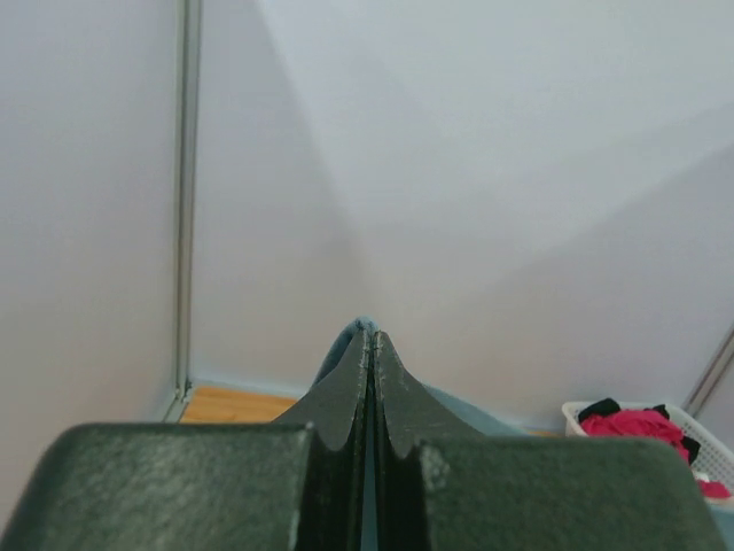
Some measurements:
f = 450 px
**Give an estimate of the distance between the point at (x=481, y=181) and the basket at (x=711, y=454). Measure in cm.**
79.3 cm.

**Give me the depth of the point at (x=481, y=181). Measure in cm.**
83.4 cm.

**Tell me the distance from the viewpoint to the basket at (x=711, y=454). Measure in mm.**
969 mm.

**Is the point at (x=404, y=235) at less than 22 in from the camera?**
No.

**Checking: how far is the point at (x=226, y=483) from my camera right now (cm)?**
3.0 cm.

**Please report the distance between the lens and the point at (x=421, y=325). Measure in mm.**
967 mm.

